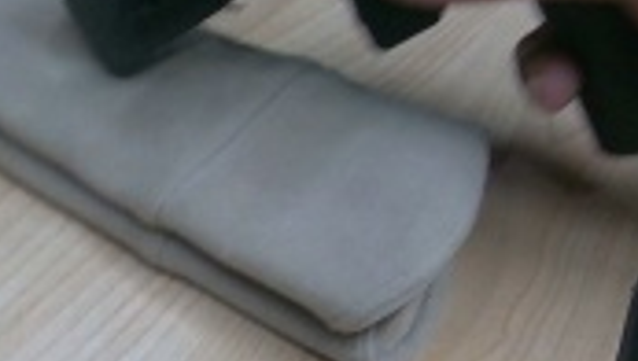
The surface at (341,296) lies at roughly 6.8 in from the camera.
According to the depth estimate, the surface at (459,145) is 8.3 in from the camera.
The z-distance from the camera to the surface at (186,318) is 7.1 in.
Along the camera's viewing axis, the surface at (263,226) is 7.2 in out.
